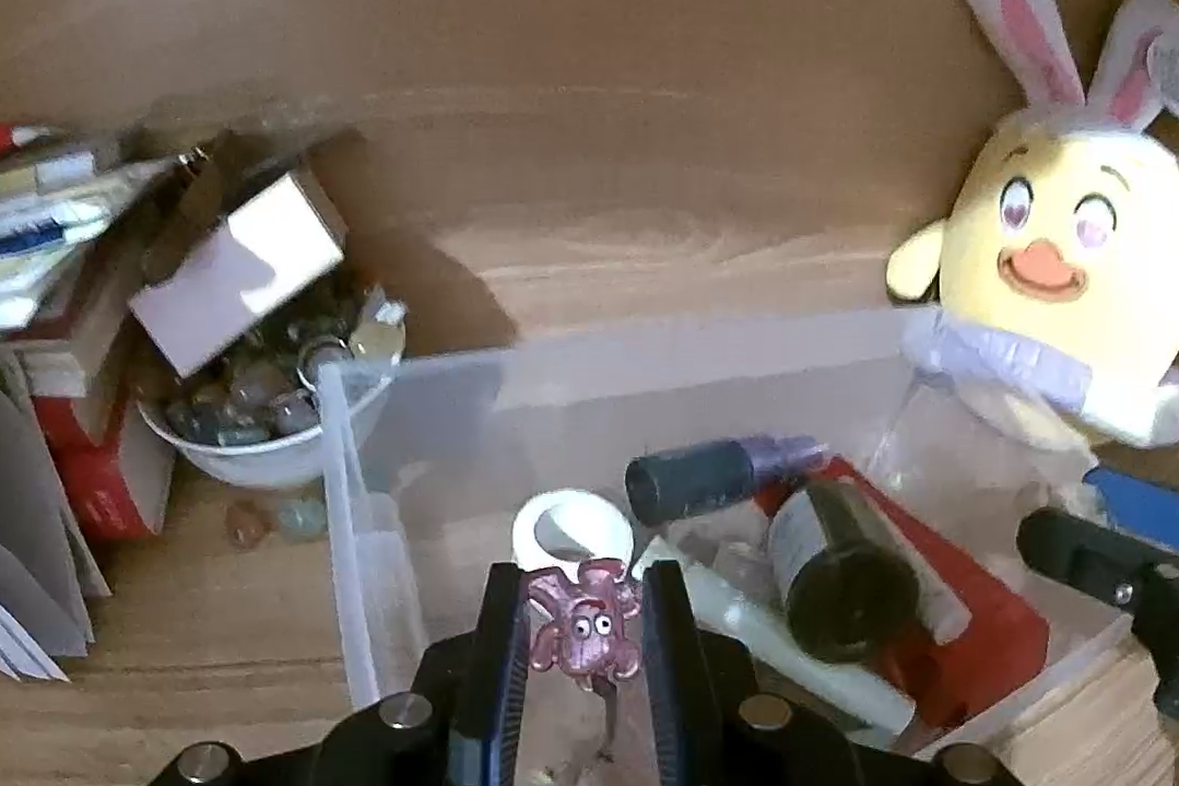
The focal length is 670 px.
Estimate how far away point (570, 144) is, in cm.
27.5
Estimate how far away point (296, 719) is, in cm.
18.4
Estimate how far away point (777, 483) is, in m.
0.26
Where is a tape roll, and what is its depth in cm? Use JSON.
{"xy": [586, 519], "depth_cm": 22.5}
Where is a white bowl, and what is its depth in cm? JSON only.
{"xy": [289, 460], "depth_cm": 21.0}
